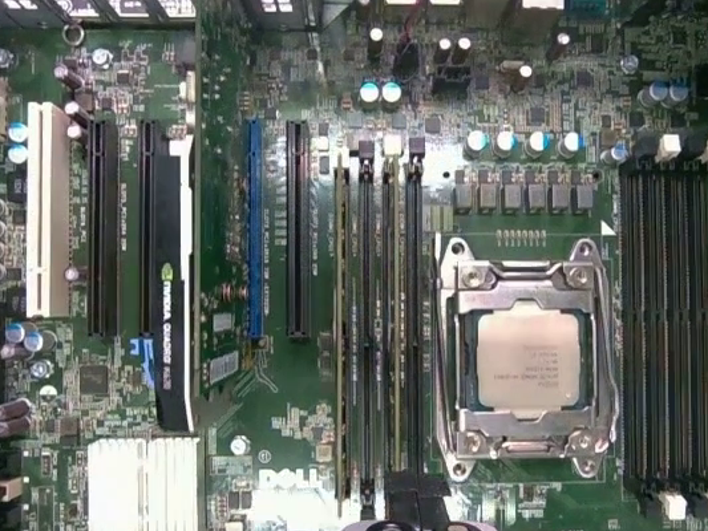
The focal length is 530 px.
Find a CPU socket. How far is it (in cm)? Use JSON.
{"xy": [525, 353], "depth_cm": 21.9}
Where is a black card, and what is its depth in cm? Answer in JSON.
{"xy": [176, 287], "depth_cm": 15.4}
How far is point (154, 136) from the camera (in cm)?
21.4
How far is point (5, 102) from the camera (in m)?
0.22
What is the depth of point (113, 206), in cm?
21.9
